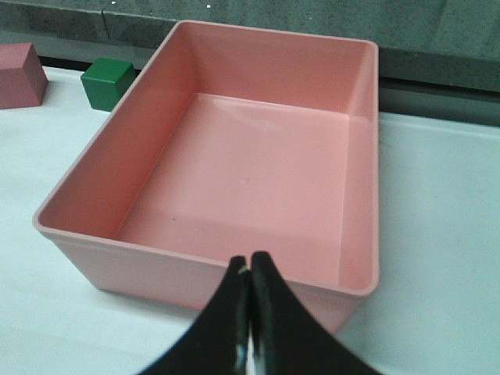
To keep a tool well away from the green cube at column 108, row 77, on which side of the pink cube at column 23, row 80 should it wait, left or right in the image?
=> Left
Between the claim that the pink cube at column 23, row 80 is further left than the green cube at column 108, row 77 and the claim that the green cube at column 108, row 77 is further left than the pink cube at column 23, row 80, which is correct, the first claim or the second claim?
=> The first claim
